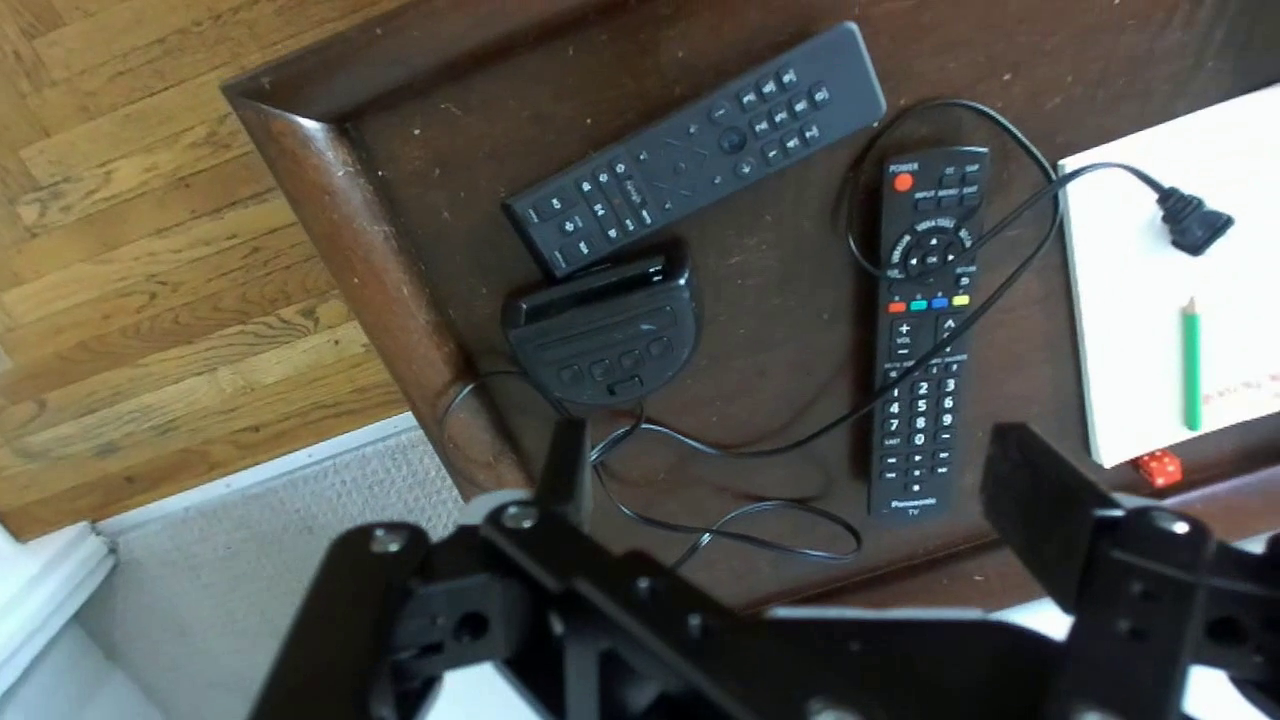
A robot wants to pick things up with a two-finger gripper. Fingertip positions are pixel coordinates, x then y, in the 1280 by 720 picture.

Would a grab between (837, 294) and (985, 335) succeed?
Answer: Yes

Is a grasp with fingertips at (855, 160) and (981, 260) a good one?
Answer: Yes

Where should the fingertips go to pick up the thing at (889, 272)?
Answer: [[840, 299], [979, 355]]

